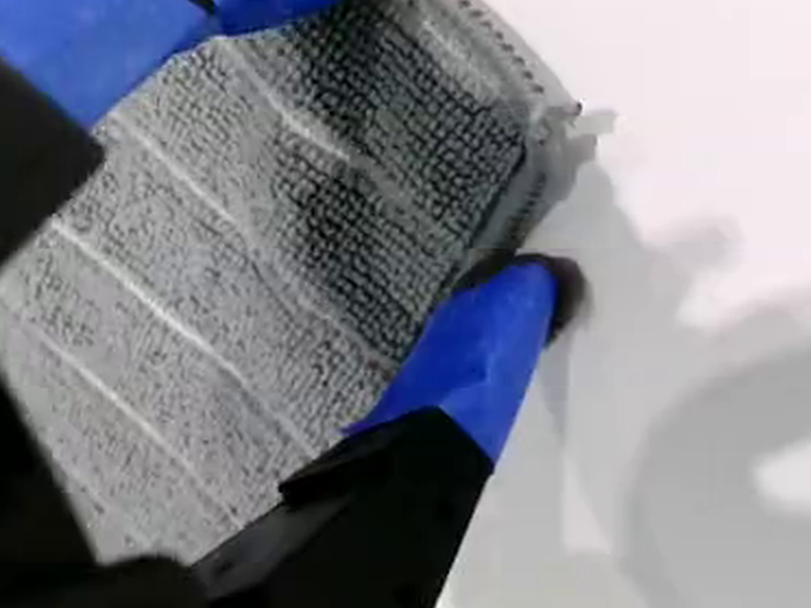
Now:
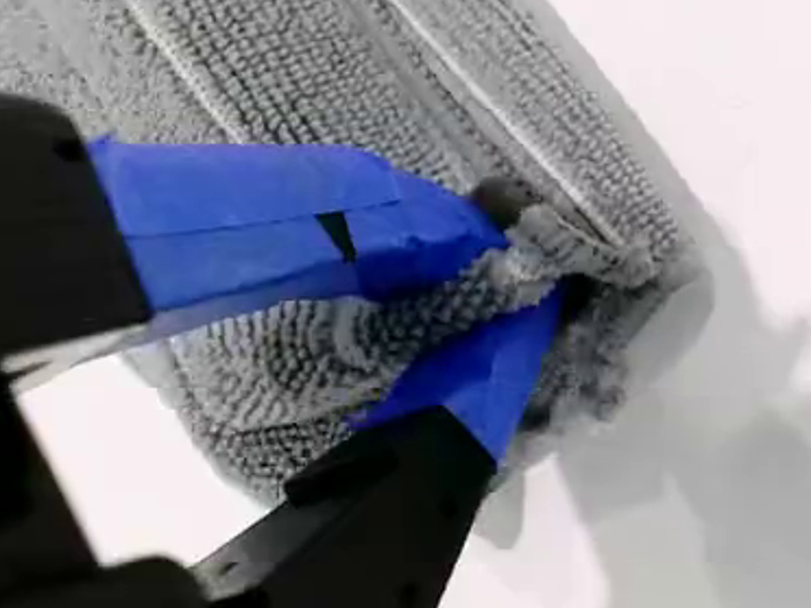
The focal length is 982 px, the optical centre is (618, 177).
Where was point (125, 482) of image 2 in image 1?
out of view
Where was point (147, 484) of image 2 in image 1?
out of view
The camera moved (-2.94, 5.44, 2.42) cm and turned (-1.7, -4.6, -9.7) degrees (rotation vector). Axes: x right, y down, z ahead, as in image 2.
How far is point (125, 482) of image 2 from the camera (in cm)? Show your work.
Match in image 1: out of view, so can't triangulate
Estimated depth ≈ 22.8 cm
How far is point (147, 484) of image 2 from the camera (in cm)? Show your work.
Match in image 1: out of view, so can't triangulate
Estimated depth ≈ 22.4 cm
